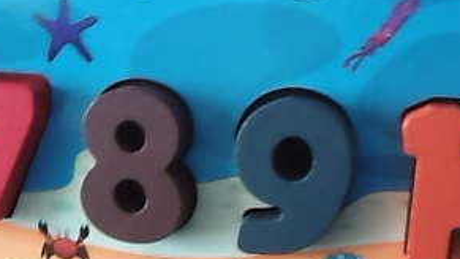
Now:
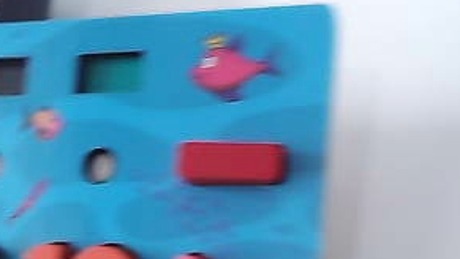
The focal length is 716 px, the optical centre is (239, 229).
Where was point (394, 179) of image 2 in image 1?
out of view
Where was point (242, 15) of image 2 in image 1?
out of view
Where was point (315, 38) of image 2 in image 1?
out of view
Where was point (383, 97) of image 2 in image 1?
out of view
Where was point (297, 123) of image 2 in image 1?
out of view
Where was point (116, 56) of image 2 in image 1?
out of view
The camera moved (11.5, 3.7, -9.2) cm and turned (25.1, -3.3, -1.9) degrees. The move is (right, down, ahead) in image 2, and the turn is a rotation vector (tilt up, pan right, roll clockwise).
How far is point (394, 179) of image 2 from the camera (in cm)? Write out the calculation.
Same point in image 1: out of view, so can't triangulate
Estimated depth ≈ 26.8 cm
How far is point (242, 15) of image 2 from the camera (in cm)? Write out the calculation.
Same point in image 1: out of view, so can't triangulate
Estimated depth ≈ 23.6 cm
